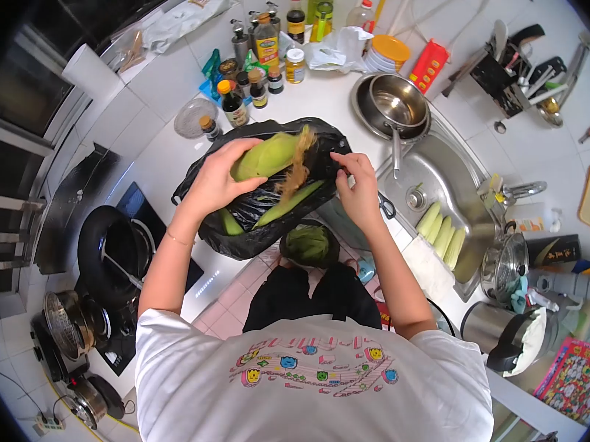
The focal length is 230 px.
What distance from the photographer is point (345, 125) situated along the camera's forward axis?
0.650 metres

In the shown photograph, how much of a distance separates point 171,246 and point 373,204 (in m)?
0.325

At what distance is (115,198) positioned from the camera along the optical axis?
25.67 inches

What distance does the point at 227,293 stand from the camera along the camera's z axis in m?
1.330

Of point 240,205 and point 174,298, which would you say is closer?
point 174,298

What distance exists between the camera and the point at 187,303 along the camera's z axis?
1340mm

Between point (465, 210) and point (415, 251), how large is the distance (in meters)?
0.439

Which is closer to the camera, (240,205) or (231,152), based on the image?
(231,152)

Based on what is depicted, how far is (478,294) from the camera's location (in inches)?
22.84

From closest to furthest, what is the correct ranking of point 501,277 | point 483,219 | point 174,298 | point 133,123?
point 174,298, point 133,123, point 501,277, point 483,219

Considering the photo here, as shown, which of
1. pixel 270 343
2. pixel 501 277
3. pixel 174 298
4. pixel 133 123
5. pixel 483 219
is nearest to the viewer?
pixel 270 343

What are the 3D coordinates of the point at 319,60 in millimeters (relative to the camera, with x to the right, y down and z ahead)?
(66, -466, 530)

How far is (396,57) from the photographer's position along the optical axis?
1.667 ft

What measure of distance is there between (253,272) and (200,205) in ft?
3.616

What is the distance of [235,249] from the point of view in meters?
0.558

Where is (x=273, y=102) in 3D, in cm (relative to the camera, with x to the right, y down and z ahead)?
(-7.3, -38.9, 66.6)

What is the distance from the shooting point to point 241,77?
0.532 m

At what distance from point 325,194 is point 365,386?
380 millimetres

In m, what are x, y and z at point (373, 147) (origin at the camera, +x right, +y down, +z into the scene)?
(0.236, -0.224, 0.629)

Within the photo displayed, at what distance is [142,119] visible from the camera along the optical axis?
0.532m

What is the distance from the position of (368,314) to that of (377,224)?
0.268m

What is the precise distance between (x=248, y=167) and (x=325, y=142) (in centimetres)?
20.9
